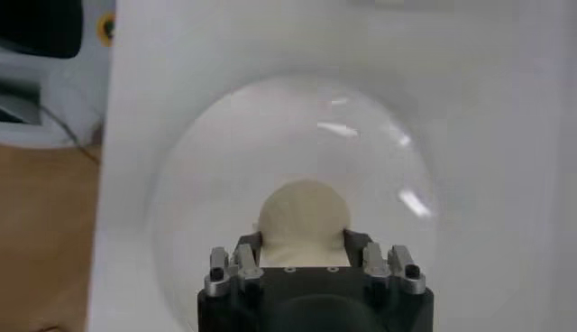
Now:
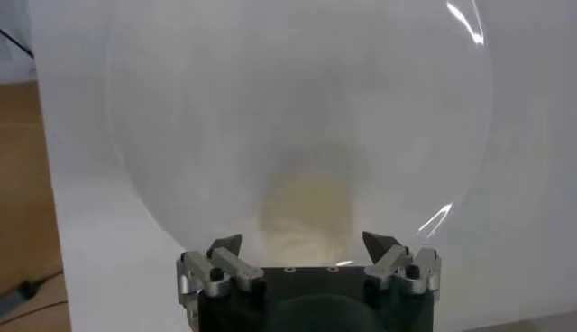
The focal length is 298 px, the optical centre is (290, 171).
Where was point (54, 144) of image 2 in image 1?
[100, 243]
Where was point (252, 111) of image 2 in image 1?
[251, 226]
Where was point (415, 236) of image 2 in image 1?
out of view
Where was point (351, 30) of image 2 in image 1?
[328, 171]
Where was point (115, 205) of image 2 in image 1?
[136, 292]
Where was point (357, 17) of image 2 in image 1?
[333, 162]
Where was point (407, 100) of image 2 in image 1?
[369, 223]
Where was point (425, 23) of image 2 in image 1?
[384, 169]
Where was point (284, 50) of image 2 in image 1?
[278, 184]
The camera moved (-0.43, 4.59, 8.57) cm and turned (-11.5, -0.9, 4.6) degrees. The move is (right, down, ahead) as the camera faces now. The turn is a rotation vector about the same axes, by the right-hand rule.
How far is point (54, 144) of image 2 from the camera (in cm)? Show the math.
Match in image 1: (100, 243)
Lens distortion: small
Corrected for the turn = (100, 243) rotated by (11.5, 0.9, -4.6) degrees = (116, 196)
Parallax in x = 116 - 54 = 62 px
Pixels from centre = 116 - 290 = -174 px
Depth = (focal length * move right - pixels from centre * move ahead) / parallax = (298 * (-0.43) - (-174) * 8.57) / 62 = (-128.14 - (-1491.18)) / 62 = 1363.04 / 62 = 22.0 cm
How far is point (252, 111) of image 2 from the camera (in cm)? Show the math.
Match in image 1: (251, 226)
Lens distortion: small
Corrected for the turn = (251, 226) rotated by (11.5, 0.9, -4.6) degrees = (258, 168)
Parallax in y = 168 - 111 = 57 px
Pixels from centre = 168 - 171 = -3 px
Depth = (focal length * move down - pixels from centre * move ahead) / parallax = (298 * 4.59 - (-3) * 8.57) / 57 = (1367.82 - (-25.71)) / 57 = 1393.53 / 57 = 24.4 cm
